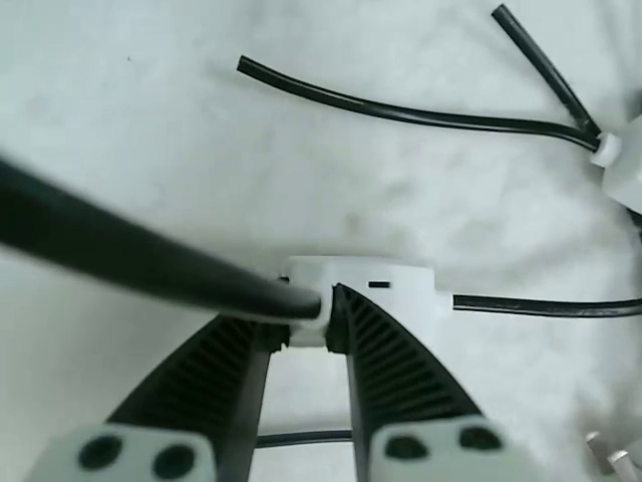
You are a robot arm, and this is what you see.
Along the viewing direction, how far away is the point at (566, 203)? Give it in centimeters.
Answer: It's about 17.7 cm away.
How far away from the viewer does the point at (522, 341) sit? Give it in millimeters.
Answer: Estimated at 170 mm.
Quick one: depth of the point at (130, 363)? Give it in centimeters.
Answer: It's about 15.7 cm away.
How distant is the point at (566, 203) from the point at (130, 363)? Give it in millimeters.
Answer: My estimate is 171 mm.
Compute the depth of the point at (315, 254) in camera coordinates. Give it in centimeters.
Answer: 16.7 cm or so.
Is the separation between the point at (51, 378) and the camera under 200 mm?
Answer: yes
